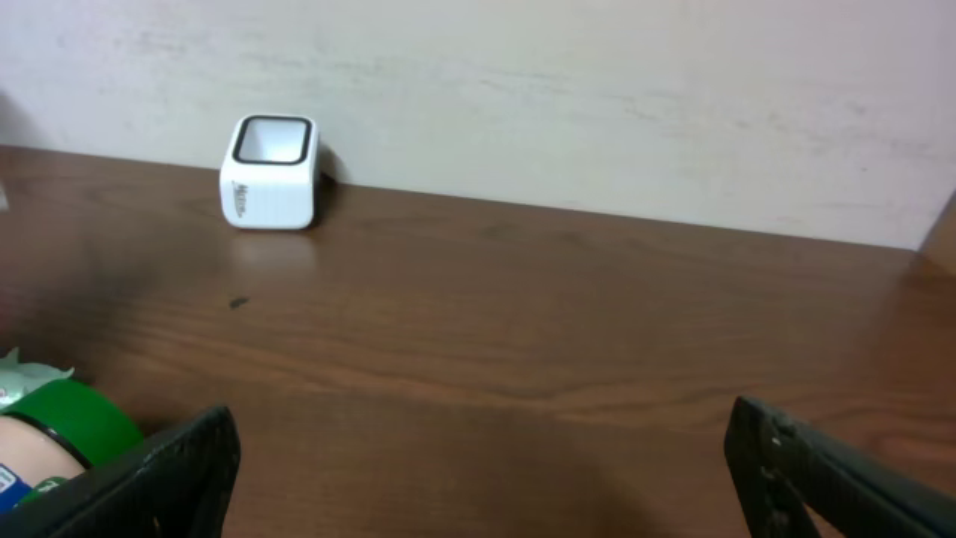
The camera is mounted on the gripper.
forward reach from the gripper tips to the jar (inches): 3
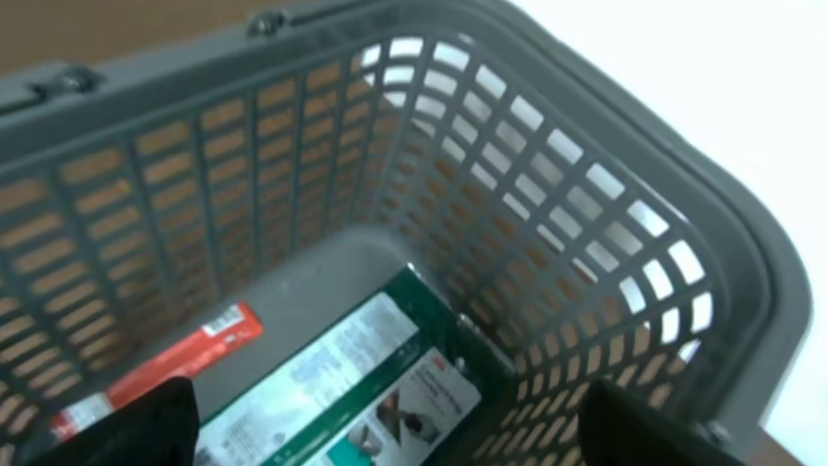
forward reach from the gripper tips to the grey basket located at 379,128 (inches): 12
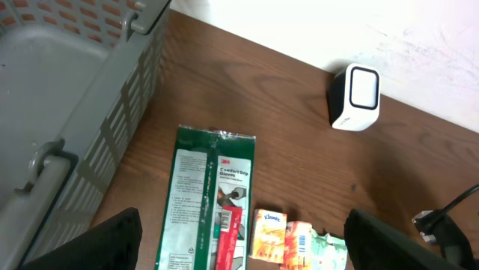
forward reach from the gripper tips to the package located at 213,154 (inches): 12
